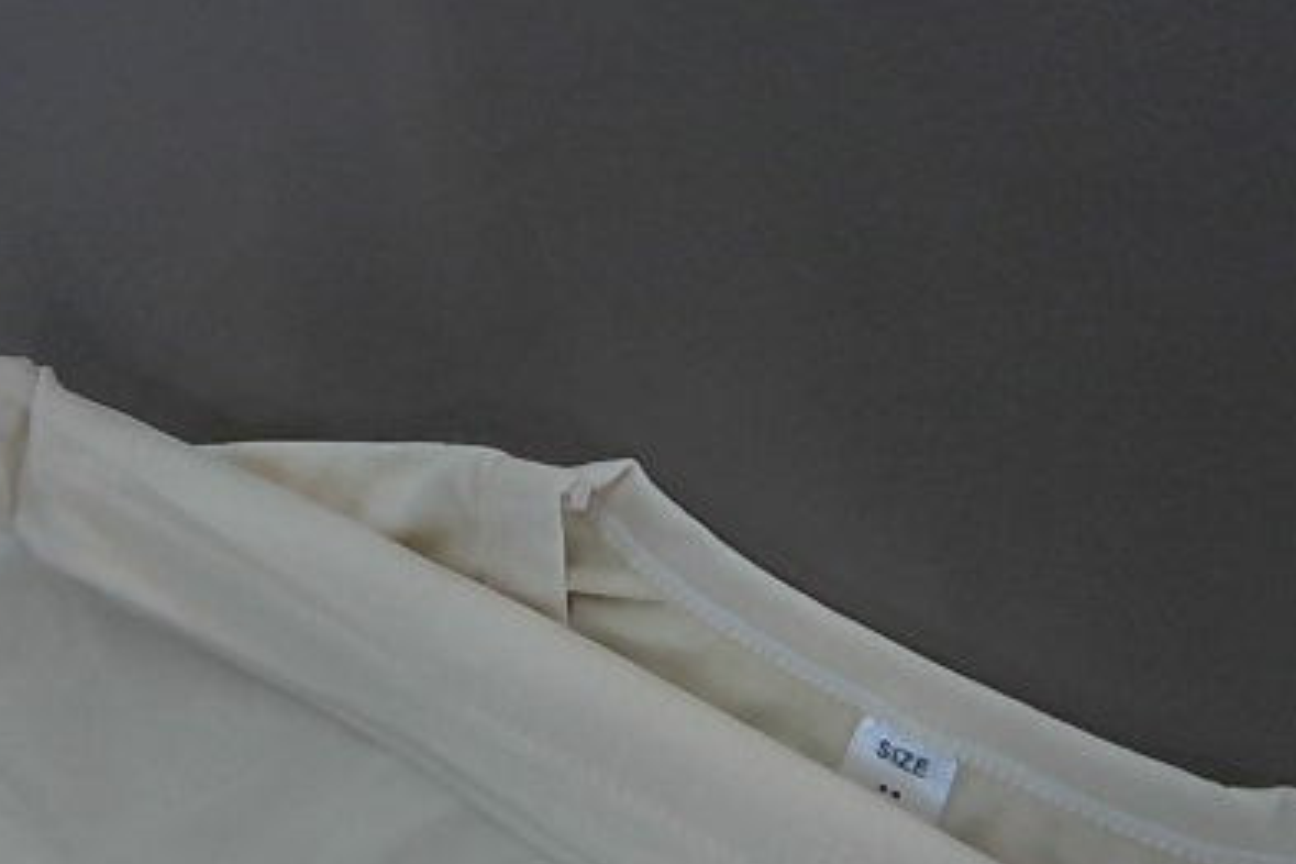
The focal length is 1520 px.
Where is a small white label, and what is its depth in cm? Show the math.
Location: (908, 770)
Endpoints: (850, 743), (948, 792)
Span in pixels = sqrt((948 - 850)^2 + (792 - 743)^2) = 110 px
Real span ≈ 2.0 cm
Distance from the camera = focal length * real span / span in pixels = 1520 * 2.0 / 110 = 27.6 cm
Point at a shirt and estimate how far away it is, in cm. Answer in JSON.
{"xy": [328, 809], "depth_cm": 33.5}
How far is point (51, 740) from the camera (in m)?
0.359
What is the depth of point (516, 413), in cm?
31.8
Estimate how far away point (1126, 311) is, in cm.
27.7
